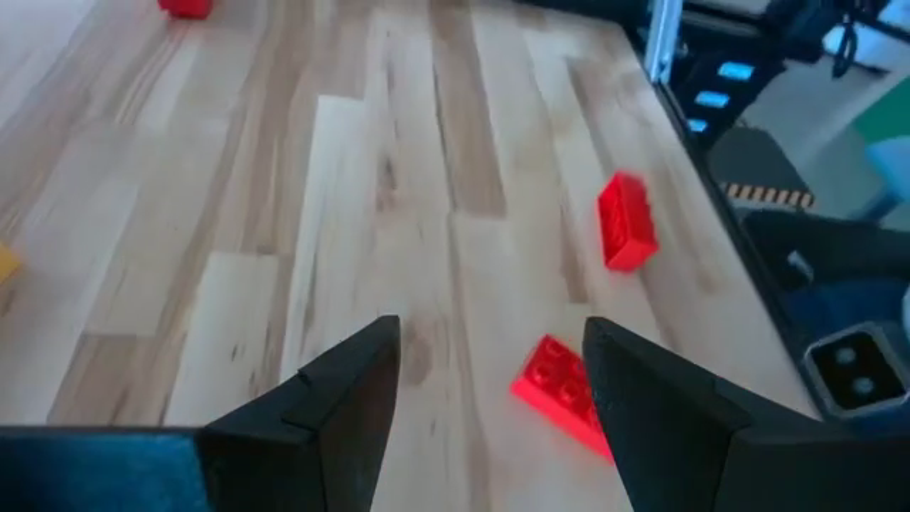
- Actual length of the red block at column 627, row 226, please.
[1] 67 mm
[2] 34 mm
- [1] 67 mm
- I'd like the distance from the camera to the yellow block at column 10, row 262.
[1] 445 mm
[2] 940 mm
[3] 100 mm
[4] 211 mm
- [4] 211 mm
